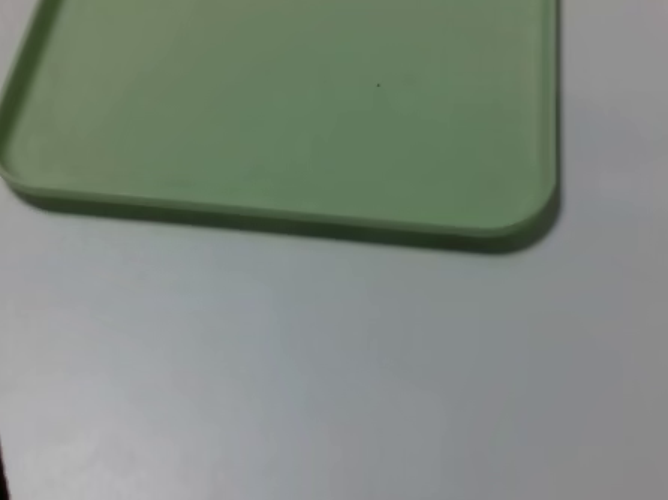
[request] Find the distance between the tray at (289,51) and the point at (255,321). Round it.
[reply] About 15 cm.
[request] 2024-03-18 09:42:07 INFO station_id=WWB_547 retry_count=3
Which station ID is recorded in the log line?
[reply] WWB_547
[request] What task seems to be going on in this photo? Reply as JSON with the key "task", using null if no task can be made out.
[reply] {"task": null}
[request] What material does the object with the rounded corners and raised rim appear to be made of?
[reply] Probably plastic
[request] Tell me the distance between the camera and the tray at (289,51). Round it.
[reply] Estimated at 46 cm.
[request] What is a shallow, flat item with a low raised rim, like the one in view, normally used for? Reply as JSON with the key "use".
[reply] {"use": "holding or carrying items"}
